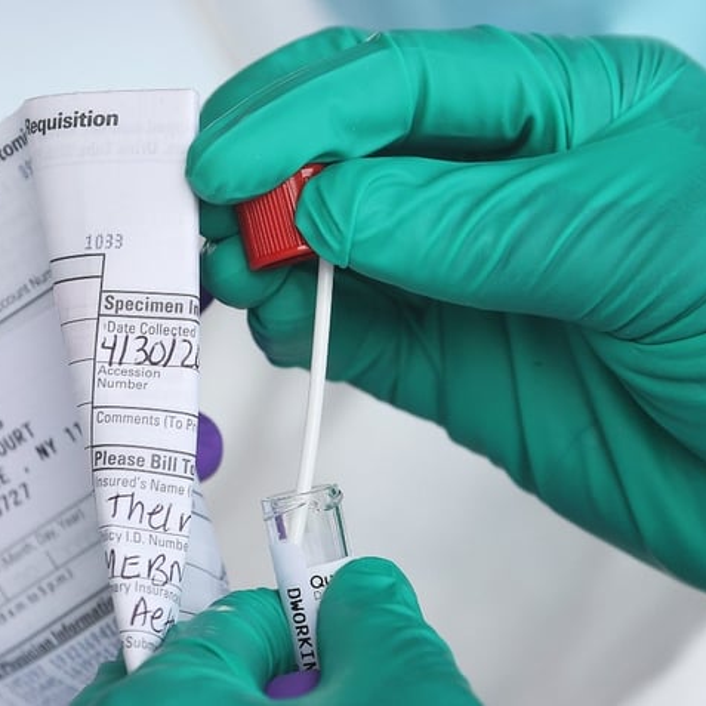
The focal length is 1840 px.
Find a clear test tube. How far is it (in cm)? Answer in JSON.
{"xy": [305, 558], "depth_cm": 32.7}
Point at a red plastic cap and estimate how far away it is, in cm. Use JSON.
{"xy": [276, 224], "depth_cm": 33.1}
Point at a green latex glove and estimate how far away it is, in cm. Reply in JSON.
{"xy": [632, 307], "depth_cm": 35.4}
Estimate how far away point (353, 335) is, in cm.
38.3
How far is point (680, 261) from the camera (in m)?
0.354
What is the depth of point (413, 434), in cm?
47.5
